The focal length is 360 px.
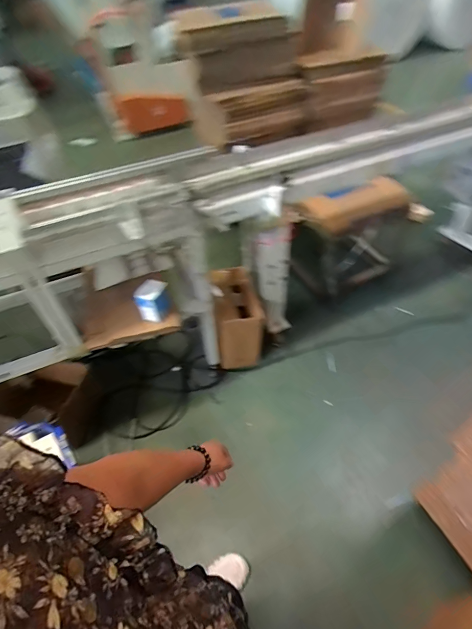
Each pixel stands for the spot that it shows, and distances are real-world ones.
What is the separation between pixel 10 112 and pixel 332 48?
204.1 centimetres

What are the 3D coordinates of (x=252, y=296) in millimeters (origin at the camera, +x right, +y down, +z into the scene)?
(80, -85, 1721)

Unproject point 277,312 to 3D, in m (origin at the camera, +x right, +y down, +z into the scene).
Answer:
(0.195, -0.008, 1.672)

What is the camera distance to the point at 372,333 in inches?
70.81

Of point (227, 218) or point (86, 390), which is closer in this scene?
point (227, 218)

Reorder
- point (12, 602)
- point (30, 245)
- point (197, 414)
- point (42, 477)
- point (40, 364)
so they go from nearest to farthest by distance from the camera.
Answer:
point (12, 602) < point (42, 477) < point (30, 245) < point (40, 364) < point (197, 414)

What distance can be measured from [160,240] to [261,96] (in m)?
1.38

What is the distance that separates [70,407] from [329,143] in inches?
65.04

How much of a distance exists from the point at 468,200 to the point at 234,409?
1.67 meters

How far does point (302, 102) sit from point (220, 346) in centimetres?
146.7

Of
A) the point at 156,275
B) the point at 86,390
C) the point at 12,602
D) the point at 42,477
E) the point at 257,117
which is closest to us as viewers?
the point at 12,602

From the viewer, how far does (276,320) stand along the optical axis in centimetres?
169.5

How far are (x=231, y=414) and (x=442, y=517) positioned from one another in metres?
0.84

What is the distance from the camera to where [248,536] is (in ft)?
3.81

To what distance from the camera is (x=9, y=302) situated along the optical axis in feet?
4.60

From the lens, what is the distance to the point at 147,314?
4.093 ft

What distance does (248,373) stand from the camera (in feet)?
5.50

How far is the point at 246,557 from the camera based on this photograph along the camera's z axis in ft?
4.00

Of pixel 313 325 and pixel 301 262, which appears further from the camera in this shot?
pixel 301 262

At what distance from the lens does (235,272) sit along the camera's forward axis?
1661mm

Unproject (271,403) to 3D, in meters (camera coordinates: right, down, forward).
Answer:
(0.159, 0.398, 1.605)

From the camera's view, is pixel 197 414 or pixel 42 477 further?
pixel 197 414

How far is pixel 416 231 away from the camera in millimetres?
2205
